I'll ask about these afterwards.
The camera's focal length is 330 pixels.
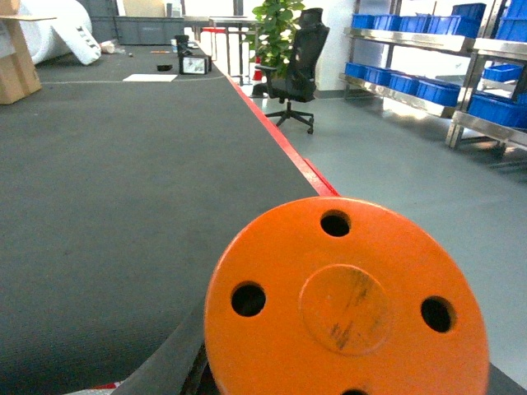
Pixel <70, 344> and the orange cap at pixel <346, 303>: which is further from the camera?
Pixel <70, 344>.
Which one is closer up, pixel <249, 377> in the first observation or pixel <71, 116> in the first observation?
Pixel <249, 377> in the first observation.
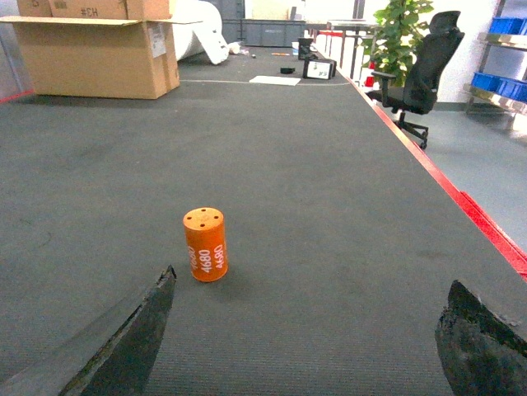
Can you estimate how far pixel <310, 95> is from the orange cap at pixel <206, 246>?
1043 mm.
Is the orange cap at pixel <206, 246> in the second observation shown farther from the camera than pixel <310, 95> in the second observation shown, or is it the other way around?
Pixel <310, 95> in the second observation shown.
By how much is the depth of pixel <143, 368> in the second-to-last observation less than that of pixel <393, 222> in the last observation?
458 mm.
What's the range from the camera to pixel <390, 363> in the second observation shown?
325 mm.
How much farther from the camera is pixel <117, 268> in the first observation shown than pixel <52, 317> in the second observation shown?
71 mm.
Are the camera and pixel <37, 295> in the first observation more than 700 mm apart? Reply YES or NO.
NO.
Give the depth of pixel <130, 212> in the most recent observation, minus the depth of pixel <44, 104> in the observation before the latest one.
-539 mm.
